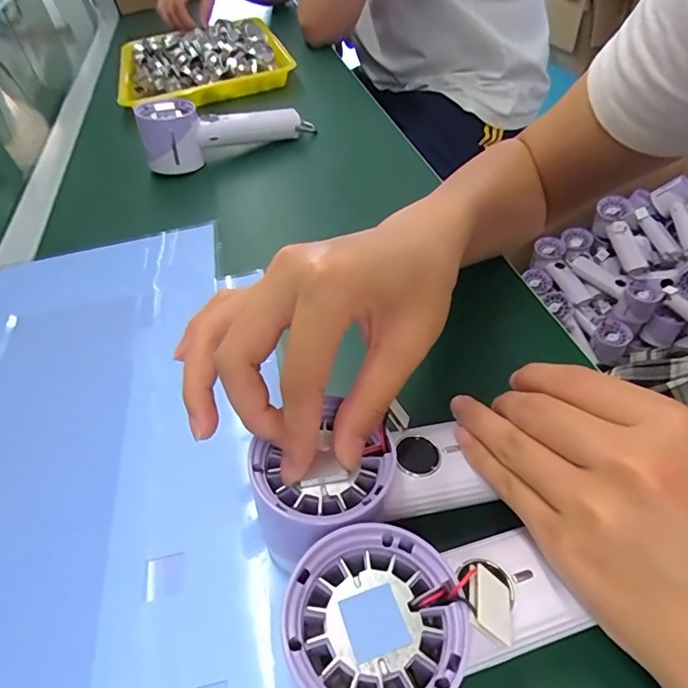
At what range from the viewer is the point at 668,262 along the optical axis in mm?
944

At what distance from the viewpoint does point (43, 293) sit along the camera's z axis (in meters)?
0.411

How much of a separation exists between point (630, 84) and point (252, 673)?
1.155 ft

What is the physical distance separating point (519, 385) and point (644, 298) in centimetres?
83.2

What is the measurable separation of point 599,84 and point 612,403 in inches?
8.47

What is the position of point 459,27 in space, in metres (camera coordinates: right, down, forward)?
(0.204, -0.558, 0.851)

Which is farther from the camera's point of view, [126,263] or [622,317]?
[622,317]

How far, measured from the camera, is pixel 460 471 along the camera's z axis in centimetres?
22.2

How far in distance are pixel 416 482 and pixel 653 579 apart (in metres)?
0.093

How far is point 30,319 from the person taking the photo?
37.5 centimetres

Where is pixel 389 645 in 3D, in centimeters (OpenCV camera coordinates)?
(1.5, 10.2, 16.3)

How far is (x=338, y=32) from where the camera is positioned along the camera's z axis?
810 mm

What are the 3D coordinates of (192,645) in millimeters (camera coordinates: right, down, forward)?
(-69, 137, 219)

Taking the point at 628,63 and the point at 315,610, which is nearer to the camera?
the point at 315,610

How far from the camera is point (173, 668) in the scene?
0.213m

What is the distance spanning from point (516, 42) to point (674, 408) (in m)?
0.930

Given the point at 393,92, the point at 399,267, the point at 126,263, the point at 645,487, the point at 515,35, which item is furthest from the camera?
the point at 393,92

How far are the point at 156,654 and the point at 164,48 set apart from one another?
794 mm

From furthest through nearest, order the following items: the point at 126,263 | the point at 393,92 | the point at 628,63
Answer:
the point at 393,92, the point at 126,263, the point at 628,63

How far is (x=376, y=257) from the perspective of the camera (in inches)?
7.62

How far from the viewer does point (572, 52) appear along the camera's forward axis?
2.170m

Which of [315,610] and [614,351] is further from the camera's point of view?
[614,351]

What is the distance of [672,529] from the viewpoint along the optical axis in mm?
150
